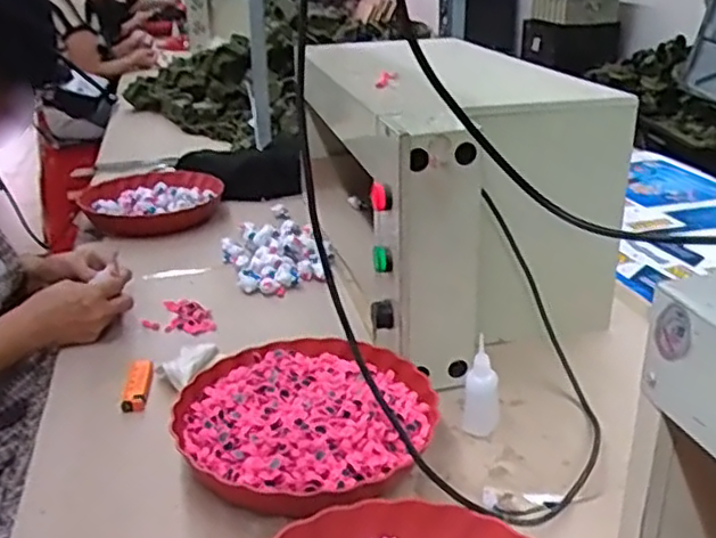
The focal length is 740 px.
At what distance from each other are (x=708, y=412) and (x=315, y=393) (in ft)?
1.36

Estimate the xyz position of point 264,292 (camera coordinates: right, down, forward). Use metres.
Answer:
(-0.134, 0.033, 1.059)

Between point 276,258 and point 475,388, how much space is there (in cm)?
47.9

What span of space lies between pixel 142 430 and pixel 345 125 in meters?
0.94

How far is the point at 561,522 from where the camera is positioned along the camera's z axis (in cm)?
59.7

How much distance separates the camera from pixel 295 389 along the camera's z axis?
70.4cm

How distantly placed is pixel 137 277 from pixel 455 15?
3.443 feet

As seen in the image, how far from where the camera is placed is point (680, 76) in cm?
222.2

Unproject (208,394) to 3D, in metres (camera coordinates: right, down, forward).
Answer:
(-0.148, 0.125, 0.732)

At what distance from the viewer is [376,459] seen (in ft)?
2.08

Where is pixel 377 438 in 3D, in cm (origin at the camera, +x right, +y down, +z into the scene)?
(1.7, 14.8, 64.7)

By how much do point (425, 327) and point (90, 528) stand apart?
0.36 meters

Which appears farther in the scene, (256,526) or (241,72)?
(241,72)

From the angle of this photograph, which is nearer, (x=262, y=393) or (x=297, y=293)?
(x=262, y=393)

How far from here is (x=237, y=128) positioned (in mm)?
1994

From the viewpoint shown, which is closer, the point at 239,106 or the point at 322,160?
the point at 322,160

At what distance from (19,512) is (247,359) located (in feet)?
0.83

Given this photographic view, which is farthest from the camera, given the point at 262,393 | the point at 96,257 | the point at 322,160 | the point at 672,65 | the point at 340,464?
the point at 672,65

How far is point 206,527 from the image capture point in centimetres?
61.5

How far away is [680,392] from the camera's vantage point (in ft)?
1.17

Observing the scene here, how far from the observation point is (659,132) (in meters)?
2.05

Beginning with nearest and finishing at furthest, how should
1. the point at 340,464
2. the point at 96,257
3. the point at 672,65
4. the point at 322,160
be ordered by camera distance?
the point at 340,464
the point at 96,257
the point at 322,160
the point at 672,65

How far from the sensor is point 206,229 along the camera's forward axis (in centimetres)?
132.1
